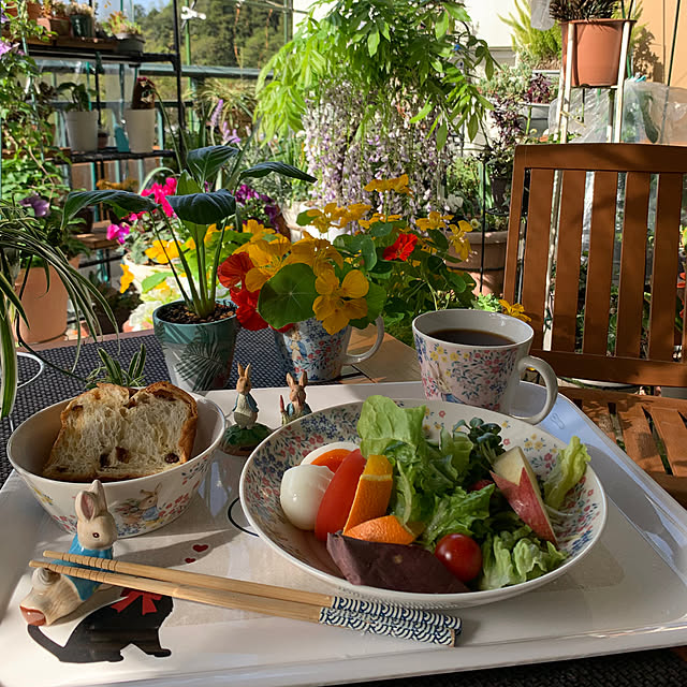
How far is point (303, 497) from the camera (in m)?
0.516
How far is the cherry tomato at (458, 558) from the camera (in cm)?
45.1
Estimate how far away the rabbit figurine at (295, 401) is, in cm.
69.2
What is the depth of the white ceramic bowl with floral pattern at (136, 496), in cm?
52.4
